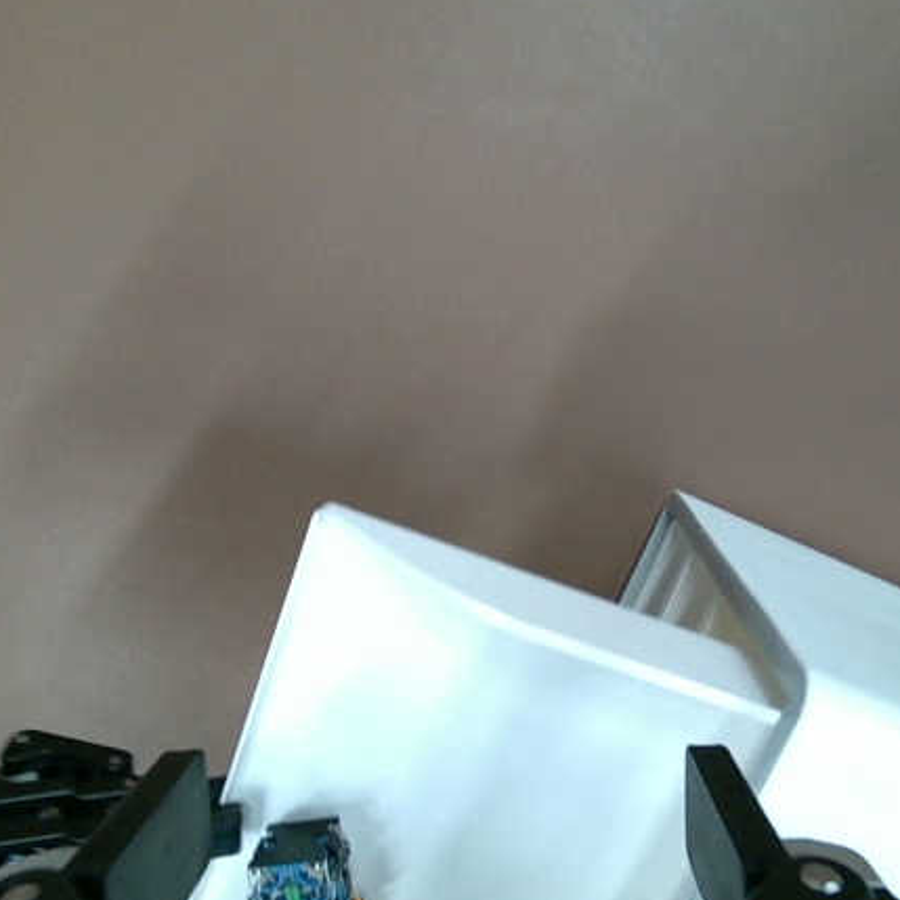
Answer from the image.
Input: The drawer at (498, 693) is fixed in place; which horizontal direction should the button be shifted to reach it?
Output: right
Input: In image coordinates, must the button move up or down to reach the drawer at (498, 693)?
Output: up
